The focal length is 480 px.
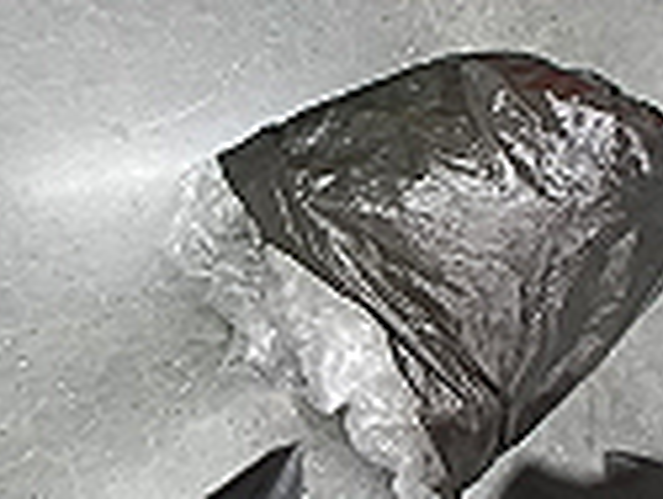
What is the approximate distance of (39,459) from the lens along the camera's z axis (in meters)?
0.372

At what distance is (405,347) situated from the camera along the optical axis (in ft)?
0.930

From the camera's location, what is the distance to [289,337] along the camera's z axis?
1.061ft

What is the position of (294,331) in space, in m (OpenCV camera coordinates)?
(-0.024, 0.054, 0.316)

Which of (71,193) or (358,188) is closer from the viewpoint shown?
(358,188)

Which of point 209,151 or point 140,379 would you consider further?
point 209,151

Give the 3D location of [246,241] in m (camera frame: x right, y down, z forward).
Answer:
(-0.061, -0.006, 0.356)

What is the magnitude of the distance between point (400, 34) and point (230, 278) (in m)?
0.345

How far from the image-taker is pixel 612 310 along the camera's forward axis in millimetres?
328

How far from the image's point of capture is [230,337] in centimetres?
42.4

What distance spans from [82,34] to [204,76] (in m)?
0.103

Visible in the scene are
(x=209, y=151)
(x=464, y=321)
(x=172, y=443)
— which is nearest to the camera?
(x=464, y=321)

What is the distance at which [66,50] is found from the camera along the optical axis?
42.8 centimetres

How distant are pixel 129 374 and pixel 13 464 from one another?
0.094m

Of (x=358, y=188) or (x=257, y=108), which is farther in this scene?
(x=257, y=108)

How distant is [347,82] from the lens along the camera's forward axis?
1.638 feet

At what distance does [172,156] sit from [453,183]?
269mm

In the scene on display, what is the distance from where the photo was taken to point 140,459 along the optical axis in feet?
1.280

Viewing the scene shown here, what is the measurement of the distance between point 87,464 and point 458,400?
286 mm

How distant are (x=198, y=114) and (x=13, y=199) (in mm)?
162

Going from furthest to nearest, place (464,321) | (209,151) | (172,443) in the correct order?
(209,151)
(172,443)
(464,321)

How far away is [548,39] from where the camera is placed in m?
0.601

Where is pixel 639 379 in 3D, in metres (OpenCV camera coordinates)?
(0.374, 0.158, 0.556)
